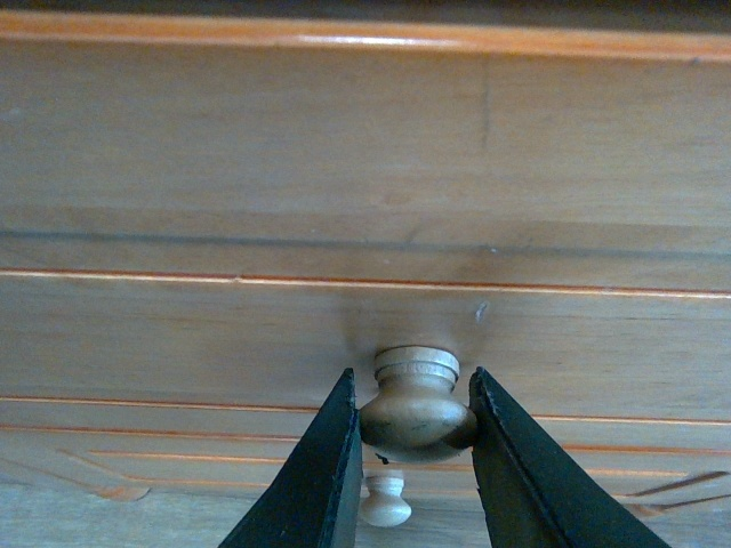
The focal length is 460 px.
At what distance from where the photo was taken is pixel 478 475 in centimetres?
8.0

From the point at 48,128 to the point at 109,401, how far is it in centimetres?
9.3

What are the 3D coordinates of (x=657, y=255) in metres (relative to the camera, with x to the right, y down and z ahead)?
(0.041, -0.003, 0.063)

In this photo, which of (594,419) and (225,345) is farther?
(594,419)

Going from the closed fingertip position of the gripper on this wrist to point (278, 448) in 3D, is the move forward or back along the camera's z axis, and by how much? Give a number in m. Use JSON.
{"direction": "forward", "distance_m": 0.060}

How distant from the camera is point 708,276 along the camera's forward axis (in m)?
0.07

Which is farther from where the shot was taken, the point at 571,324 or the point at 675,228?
the point at 571,324

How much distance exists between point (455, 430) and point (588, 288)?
0.03 m

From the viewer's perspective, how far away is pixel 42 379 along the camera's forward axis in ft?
0.35

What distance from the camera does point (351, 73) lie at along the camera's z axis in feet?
0.15

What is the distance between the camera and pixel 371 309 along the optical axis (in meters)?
0.08

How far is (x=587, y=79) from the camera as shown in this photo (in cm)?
4.4

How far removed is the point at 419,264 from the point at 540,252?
0.67 inches

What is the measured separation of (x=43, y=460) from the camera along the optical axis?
0.20 meters

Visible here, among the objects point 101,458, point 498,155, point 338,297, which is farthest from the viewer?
point 101,458

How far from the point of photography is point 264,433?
14.5 cm

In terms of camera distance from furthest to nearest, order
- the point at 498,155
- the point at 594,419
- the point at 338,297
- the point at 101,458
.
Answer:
the point at 101,458 > the point at 594,419 > the point at 338,297 > the point at 498,155

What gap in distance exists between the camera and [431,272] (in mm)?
68

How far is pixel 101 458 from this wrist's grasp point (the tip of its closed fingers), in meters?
0.16

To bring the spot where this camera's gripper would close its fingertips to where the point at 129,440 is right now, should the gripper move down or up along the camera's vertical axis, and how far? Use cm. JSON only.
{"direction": "down", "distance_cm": 3.6}

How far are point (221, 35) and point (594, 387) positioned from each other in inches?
3.97

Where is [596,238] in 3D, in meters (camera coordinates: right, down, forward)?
(0.031, -0.006, 0.061)

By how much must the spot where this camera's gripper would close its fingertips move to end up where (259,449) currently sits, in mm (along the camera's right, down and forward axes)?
(-46, 39, 63)

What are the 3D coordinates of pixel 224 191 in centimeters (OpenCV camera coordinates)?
(-1.8, -1.1, 5.7)

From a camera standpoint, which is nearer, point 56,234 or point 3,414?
point 56,234

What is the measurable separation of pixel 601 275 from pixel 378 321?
0.04 m

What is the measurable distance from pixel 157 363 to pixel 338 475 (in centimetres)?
5.1
